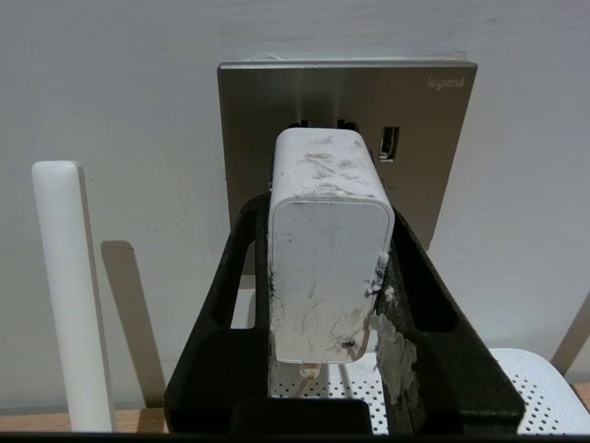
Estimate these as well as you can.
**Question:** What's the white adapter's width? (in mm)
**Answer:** 31 millimetres.

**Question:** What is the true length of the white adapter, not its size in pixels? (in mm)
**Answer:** 72 millimetres.

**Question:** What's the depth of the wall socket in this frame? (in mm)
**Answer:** 142 millimetres.

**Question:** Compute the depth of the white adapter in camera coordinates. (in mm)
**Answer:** 100 millimetres.

